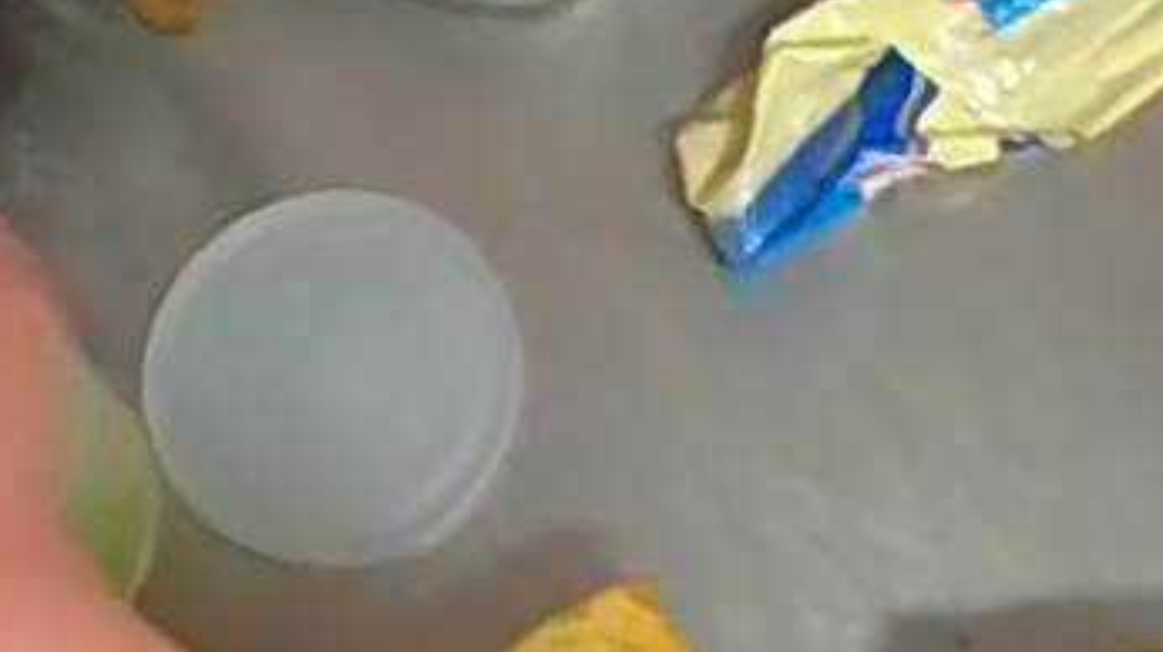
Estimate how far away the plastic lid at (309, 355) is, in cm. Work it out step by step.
Edges: (141, 377), (525, 377)
True span: about 12.1 cm
Apparent span = 525 - 141 = 384 px
Focal length: about 2160 px
Distance = focal length * true span / apparent span = 2160 * 12.1 / 384 = 68.1 cm
